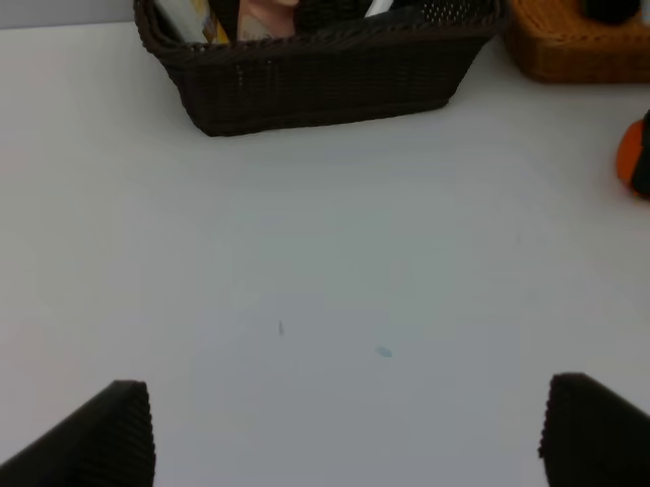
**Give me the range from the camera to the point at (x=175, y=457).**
28.6 cm

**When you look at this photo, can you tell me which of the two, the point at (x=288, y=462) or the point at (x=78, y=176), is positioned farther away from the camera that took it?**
the point at (x=78, y=176)

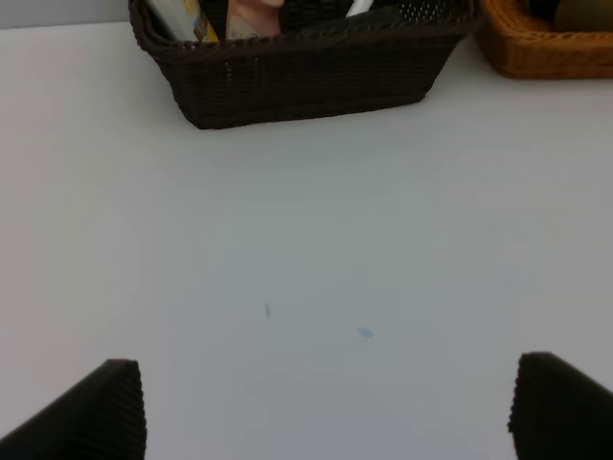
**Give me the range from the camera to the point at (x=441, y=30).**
38.0 cm

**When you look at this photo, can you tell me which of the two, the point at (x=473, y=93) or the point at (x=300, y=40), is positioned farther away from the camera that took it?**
the point at (x=473, y=93)

